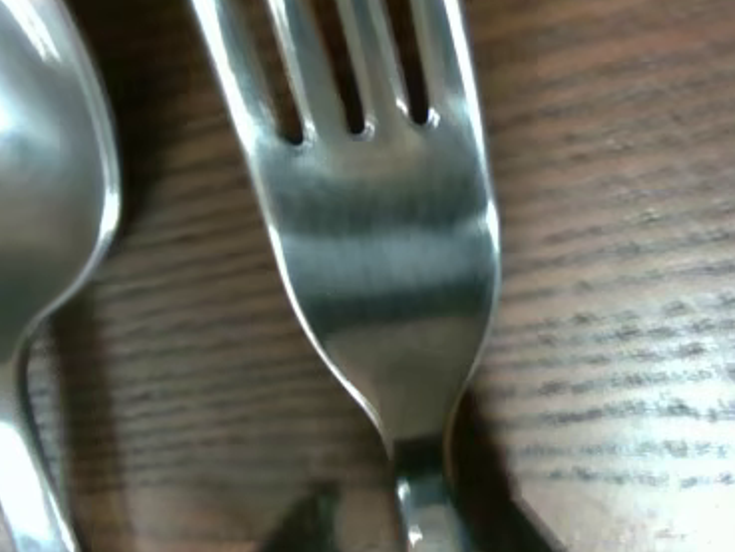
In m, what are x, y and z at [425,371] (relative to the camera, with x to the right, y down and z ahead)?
(0.007, 0.012, 0.079)

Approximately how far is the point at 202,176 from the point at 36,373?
0.127 ft

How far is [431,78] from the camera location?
2.60 inches

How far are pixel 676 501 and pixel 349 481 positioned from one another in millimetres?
47

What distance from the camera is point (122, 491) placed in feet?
0.323

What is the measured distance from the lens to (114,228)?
75 millimetres

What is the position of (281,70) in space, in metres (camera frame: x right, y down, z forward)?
(-0.009, -0.021, 0.068)

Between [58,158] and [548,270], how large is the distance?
0.057m

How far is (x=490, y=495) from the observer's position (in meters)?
0.090

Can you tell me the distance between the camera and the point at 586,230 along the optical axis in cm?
7.6

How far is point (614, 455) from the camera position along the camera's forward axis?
0.087 meters

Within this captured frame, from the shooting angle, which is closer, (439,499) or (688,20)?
(688,20)

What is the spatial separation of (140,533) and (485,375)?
60 millimetres

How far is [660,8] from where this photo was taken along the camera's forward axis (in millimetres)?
66

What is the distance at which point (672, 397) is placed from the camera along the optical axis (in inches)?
3.27

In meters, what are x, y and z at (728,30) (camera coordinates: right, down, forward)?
(0.038, -0.026, 0.066)

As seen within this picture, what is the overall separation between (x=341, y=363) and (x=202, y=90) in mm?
35

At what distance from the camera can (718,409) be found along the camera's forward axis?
0.083 meters

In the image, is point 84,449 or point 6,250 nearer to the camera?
point 6,250

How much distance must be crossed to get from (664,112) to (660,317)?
0.025 m

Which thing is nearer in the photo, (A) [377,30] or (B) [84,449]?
(A) [377,30]
